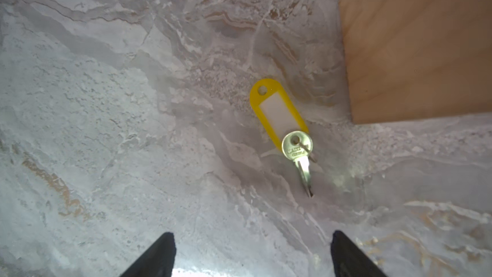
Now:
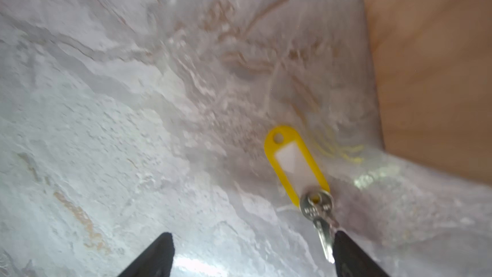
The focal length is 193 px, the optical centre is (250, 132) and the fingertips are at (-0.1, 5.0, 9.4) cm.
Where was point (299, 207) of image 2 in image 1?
[282, 150]
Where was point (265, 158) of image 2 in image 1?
[249, 108]
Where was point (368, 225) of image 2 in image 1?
[340, 161]
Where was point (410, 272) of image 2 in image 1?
[375, 198]
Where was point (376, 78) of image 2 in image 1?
[343, 32]
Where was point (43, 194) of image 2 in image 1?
[10, 164]
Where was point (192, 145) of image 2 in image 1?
[178, 101]
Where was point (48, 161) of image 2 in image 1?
[16, 128]
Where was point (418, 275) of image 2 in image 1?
[382, 200]
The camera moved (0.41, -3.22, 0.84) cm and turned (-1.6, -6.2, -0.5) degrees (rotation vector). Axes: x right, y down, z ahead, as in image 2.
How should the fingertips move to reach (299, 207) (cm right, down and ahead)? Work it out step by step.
Same point in image 1: (282, 150)
Lens distortion: small
Corrected for the turn = (282, 150) rotated by (1.6, 6.2, 0.5) degrees = (304, 145)
Disparity in y = 145 - 207 = -62 px
Pixels from centre = 145 - 132 = 13 px
Depth = (focal length * move down - pixels from centre * move ahead) / disparity = (193 * (-3.22) - 13 * 0.84) / (-62) = (-621.46 - 10.92) / (-62) = -632.38 / (-62) = 10.2 cm
Right of the camera ~ 2.6 cm
Down from the camera ~ 3.7 cm
From the fingertips = (right, down, depth) - fingertips = (2.6, 3.7, 10.2) - (-0.1, 5.0, 9.4) = (2.7, -1.3, 0.8) cm
Between the fingers? maybe
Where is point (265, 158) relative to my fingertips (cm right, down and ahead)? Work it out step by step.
Same point in image 1: (249, 108)
Lens distortion: small, but non-square pixels can throw off triangulation
Estimated depth ~ 11.6 cm
Right of the camera = (x - centre x) * depth / focal length = (265 - 250) * 11.6 / 193 = 0.9 cm
Down from the camera = (y - centre y) * depth / focal length = (158 - 132) * 11.6 / 193 = 1.6 cm
From the fingertips = (right, down, depth) - fingertips = (0.9, 1.6, 11.6) - (-0.1, 5.0, 9.4) = (1.0, -3.4, 2.2) cm
Between the fingers? no
